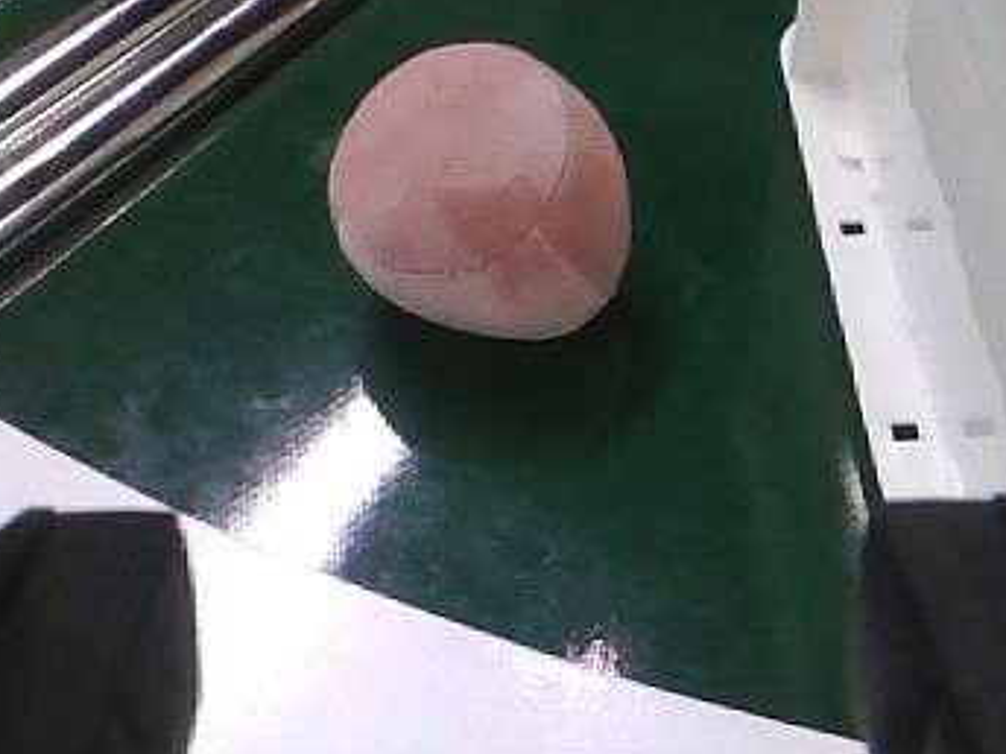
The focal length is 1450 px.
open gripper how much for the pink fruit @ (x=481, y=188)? approx. 8.4 centimeters
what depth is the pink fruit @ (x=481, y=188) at approx. 38.6 centimeters
